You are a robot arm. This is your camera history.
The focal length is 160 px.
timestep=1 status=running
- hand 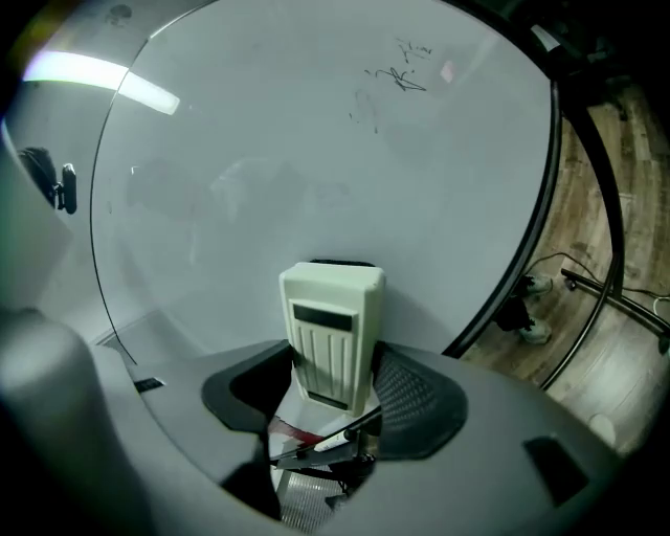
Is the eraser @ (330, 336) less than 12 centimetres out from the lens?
Yes

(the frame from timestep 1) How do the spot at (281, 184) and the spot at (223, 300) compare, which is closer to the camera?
The spot at (281, 184)

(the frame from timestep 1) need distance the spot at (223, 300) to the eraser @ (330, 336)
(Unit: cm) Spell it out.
Ten centimetres

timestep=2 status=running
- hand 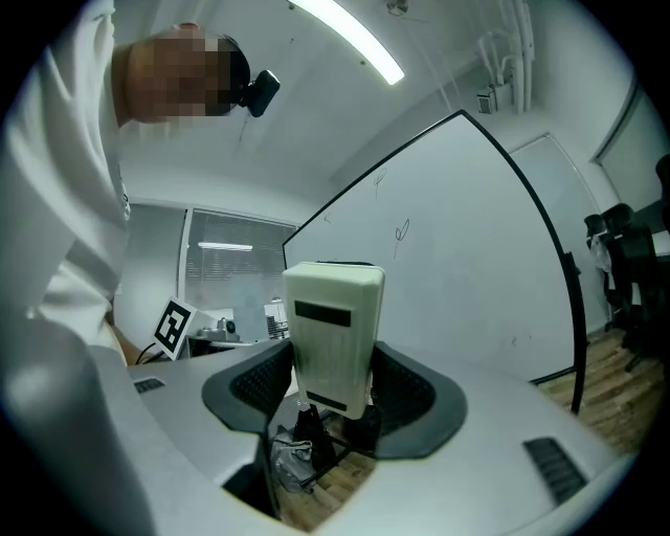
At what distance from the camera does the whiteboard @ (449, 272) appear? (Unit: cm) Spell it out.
Forty-one centimetres

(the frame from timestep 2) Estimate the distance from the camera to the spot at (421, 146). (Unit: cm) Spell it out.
Forty-five centimetres

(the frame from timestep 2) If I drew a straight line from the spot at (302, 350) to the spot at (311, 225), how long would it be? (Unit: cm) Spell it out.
Eighty-four centimetres

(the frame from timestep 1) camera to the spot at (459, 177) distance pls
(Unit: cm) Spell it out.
Seven centimetres

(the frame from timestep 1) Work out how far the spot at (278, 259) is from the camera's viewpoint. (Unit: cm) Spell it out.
Eleven centimetres

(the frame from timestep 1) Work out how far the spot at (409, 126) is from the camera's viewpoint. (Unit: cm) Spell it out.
Seven centimetres

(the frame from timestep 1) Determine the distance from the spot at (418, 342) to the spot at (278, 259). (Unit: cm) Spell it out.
Twelve centimetres

